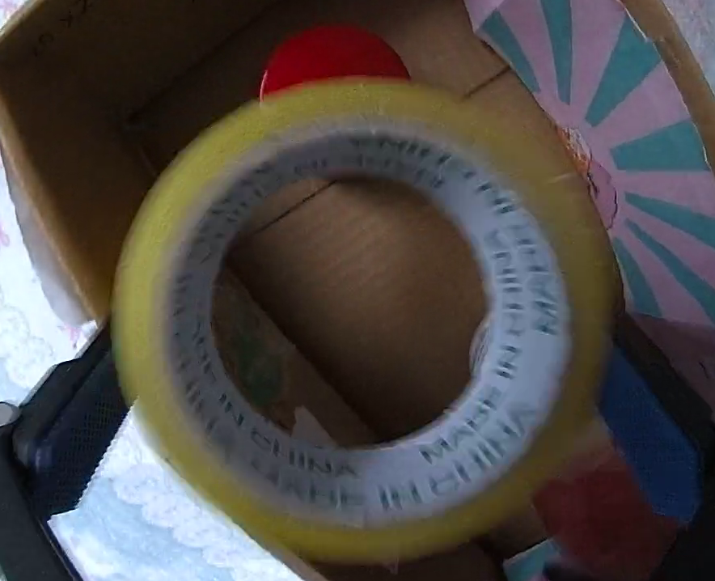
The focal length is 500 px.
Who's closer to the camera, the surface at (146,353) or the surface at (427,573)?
The surface at (146,353)
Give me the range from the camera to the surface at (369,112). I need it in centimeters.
7.8 cm
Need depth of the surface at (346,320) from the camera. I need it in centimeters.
21.3 cm
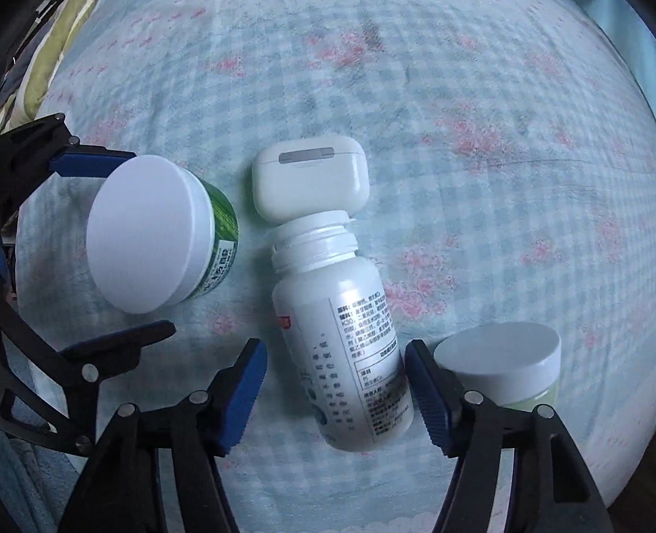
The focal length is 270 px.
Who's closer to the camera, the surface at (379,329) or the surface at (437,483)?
The surface at (379,329)
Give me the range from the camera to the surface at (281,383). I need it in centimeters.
13.5 cm
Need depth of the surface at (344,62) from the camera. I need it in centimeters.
13.2 cm
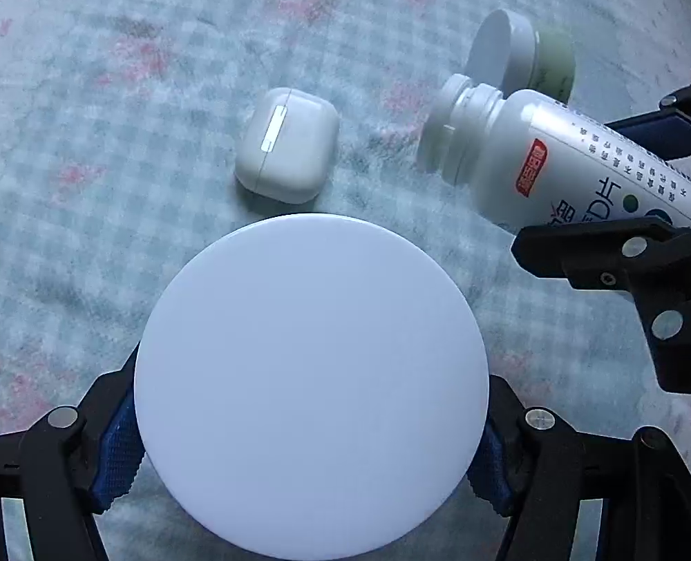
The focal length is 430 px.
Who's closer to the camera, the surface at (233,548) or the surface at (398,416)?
The surface at (398,416)
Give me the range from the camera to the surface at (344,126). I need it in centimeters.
21.5 cm
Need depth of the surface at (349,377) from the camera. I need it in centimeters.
7.1 cm
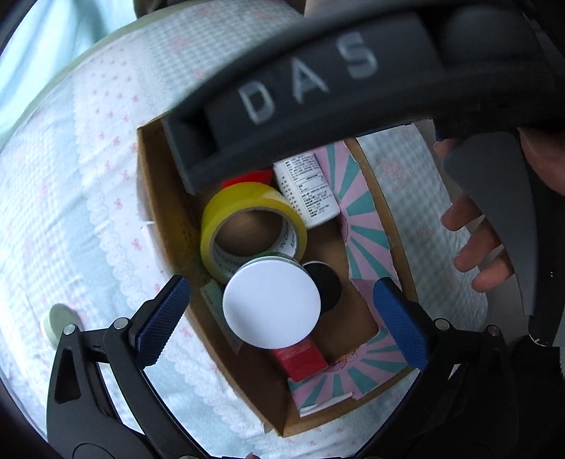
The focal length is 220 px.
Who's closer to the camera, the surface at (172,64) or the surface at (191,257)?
The surface at (191,257)
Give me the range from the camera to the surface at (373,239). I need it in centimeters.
18.4 cm
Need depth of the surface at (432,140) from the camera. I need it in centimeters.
40.9 cm
